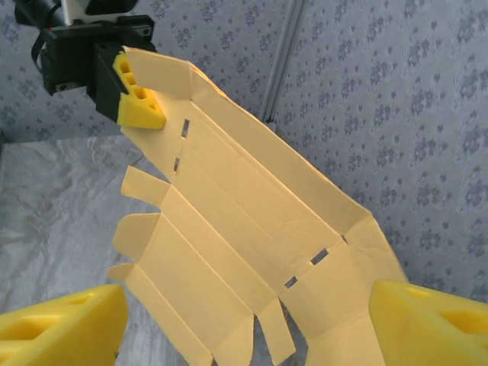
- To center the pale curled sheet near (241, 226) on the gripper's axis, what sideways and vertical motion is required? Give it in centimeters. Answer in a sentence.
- It's 0.4 centimetres to the left and 6.6 centimetres down in the gripper's frame.
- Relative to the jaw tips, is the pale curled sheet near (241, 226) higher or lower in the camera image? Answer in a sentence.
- The pale curled sheet near (241, 226) is higher in the camera image.
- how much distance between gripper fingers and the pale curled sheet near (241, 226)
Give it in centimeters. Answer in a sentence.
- I'd put it at 15.4 centimetres.
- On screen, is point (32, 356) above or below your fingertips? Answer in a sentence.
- Point (32, 356) appears below the fingertips in the image.
